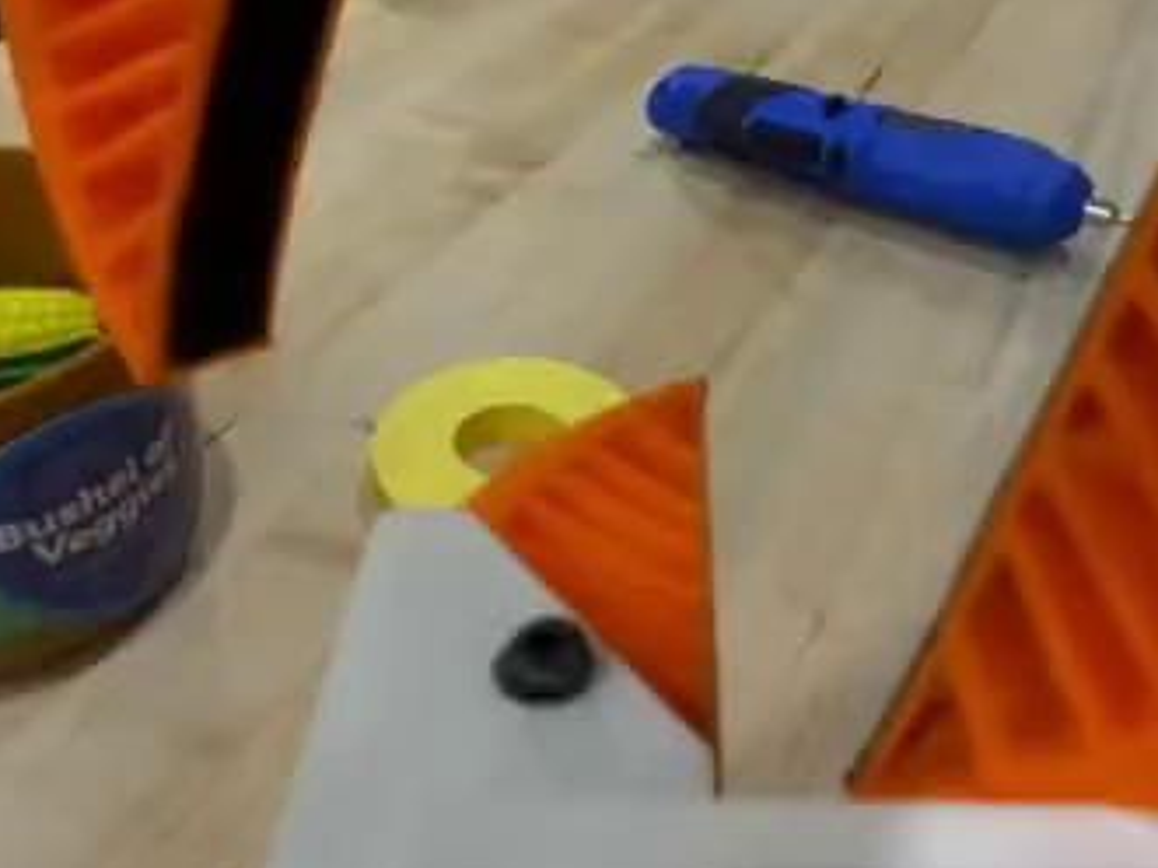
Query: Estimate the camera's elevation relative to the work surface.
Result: 28.5 cm
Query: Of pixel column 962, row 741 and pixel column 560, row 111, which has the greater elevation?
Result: pixel column 962, row 741
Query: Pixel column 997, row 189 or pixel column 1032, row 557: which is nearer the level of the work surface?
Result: pixel column 997, row 189
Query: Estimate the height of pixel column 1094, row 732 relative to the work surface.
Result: 20.0 cm
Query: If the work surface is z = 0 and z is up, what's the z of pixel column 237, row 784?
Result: 0.0 cm
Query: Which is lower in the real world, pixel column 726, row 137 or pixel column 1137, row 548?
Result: pixel column 726, row 137
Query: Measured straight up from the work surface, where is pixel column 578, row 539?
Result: 19.1 cm
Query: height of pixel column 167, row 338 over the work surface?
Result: 19.6 cm
